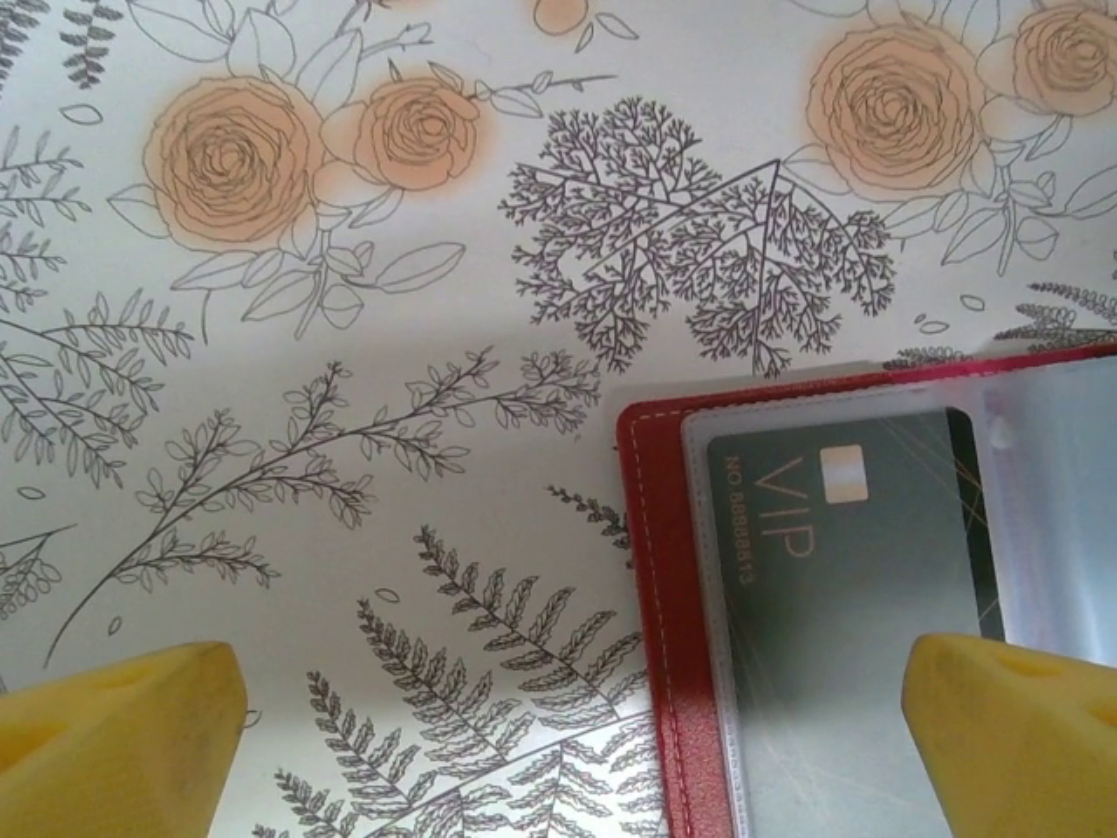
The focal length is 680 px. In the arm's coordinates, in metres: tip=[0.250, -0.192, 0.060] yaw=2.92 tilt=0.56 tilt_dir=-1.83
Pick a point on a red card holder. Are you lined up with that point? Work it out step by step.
Red card holder: pixel (660, 576)
Spot straight below the gripper: (570, 609)
Offset right in the picture ≈ 0.018 m
Offset up in the picture ≈ 0.007 m
Picture right, in the arm's axes = (cos(yaw), sin(yaw)) = (cos(2.92), sin(2.92)) = (-0.976, 0.220)
Picture up, in the arm's axes = (-sin(yaw), cos(yaw)) = (-0.220, -0.976)
Move = offset right × picture right + offset up × picture up = 0.018 × (-0.976, 0.220) + 0.007 × (-0.220, -0.976) = (-0.019, -0.003) m
Goal = tip + move = (0.250, -0.192) + (-0.019, -0.003) = (0.231, -0.195) m
Distance to move = √((-0.019)² + (-0.003)²) = 0.019 m
Lined up (within 0.02 m)? 0.019 < 0.02, so yes
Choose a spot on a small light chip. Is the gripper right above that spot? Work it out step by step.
Small light chip: pixel (847, 472)
Spot straight below the gripper: (570, 609)
Offset right in the picture ≈ 0.055 m
Offset up in the picture ≈ 0.027 m
Picture right, in the arm's axes = (cos(yaw), sin(yaw)) = (cos(2.92), sin(2.92)) = (-0.976, 0.220)
Picture up, in the arm's axes = (-sin(yaw), cos(yaw)) = (-0.220, -0.976)
Move = offset right × picture right + offset up × picture up = 0.055 × (-0.976, 0.220) + 0.027 × (-0.220, -0.976) = (-0.060, -0.014) m
Goal = tip + move = (0.250, -0.192) + (-0.060, -0.014) = (0.190, -0.206) m
Distance to move = √((-0.060)² + (-0.014)²) = 0.062 m
Lined up (within 0.02 m)? 0.062 ≥ 0.02, so no
